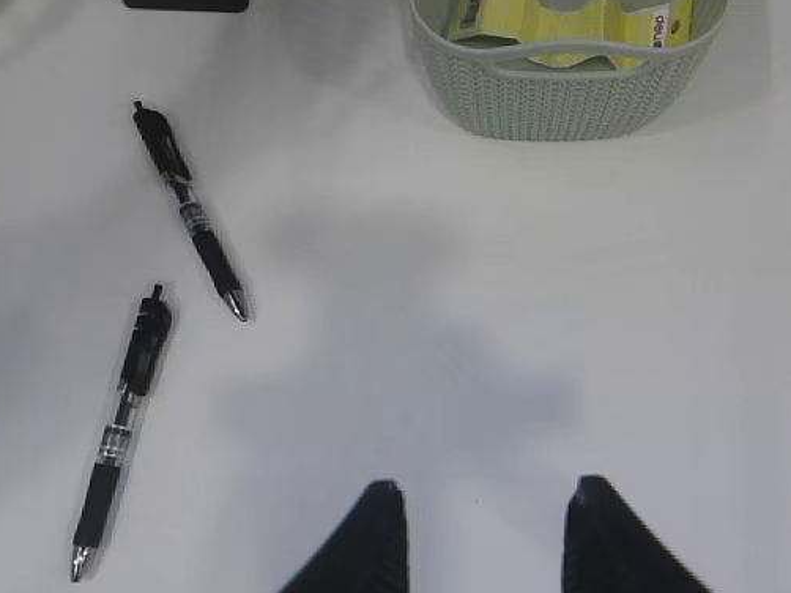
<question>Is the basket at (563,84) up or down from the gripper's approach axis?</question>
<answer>up</answer>
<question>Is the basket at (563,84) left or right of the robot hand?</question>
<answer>right</answer>
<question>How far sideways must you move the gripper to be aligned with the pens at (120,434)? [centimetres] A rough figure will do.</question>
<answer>17 cm left</answer>
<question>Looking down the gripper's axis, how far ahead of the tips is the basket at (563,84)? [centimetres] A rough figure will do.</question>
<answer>28 cm</answer>
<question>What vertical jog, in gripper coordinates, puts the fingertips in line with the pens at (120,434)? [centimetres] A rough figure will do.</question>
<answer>12 cm down</answer>
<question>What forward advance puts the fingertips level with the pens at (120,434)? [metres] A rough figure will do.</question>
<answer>0.23 m</answer>
